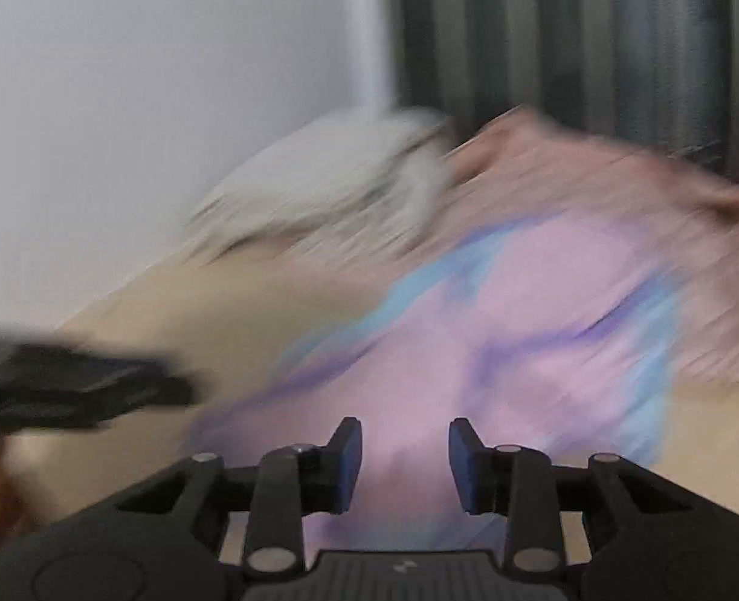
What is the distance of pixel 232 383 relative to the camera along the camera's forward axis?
0.33m

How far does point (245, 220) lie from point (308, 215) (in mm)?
98

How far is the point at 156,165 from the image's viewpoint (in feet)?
1.90

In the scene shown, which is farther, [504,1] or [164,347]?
[504,1]

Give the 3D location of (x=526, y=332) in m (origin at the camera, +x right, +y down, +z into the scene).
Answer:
(0.121, 0.024, 0.332)

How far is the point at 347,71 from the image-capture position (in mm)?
907

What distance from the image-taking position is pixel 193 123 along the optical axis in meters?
0.62

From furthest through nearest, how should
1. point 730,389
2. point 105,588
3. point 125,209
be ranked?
1. point 125,209
2. point 730,389
3. point 105,588

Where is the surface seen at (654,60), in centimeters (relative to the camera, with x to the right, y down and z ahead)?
(48.1, -42.8, 58.2)

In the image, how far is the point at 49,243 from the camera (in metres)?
0.46

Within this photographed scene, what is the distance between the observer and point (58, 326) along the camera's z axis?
1.577 ft

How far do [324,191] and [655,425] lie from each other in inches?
16.15

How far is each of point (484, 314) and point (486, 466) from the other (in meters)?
0.28

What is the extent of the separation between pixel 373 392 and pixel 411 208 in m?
0.25

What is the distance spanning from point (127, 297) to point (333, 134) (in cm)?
35.6

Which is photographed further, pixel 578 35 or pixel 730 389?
pixel 578 35

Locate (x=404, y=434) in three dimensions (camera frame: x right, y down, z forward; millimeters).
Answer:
(20, 79, 258)

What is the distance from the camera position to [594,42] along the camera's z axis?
2.011 feet

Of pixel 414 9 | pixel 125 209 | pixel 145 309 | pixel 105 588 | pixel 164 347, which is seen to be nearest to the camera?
pixel 105 588

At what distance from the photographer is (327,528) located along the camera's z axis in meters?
0.20

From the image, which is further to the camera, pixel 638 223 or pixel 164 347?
pixel 638 223

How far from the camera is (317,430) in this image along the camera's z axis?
27.2 cm

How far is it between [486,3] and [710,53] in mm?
430
